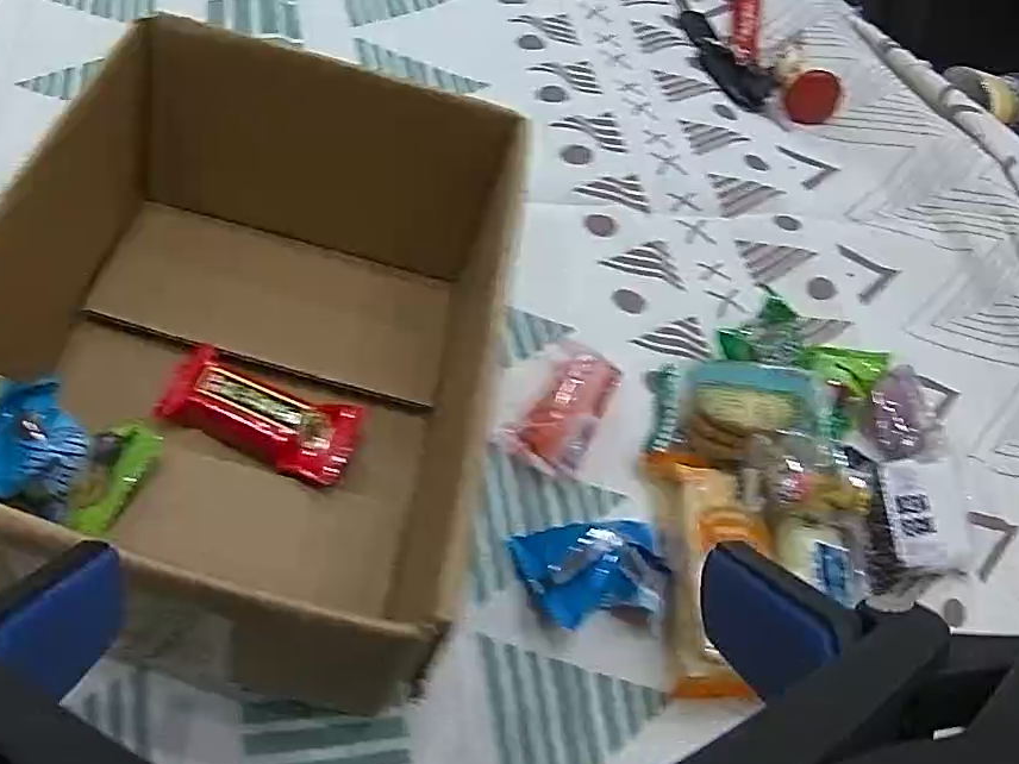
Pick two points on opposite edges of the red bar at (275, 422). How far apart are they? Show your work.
True size ≈ 7.1 cm
Edges: (171, 383), (353, 452)
Apparent size = √((353 − 171)² + (452 − 383)²) = 195 px
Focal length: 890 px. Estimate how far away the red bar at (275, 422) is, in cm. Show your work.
Depth = focal length × true size ÷ apparent size = 890 × 7.1 ÷ 195 = 32.4 cm
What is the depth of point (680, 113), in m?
0.511
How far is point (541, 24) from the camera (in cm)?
52.7
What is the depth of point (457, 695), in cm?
28.5
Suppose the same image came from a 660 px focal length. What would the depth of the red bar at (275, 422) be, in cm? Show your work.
Depth = focal length × true size ÷ apparent size = 660 × 7.1 ÷ 195 = 24.0 cm
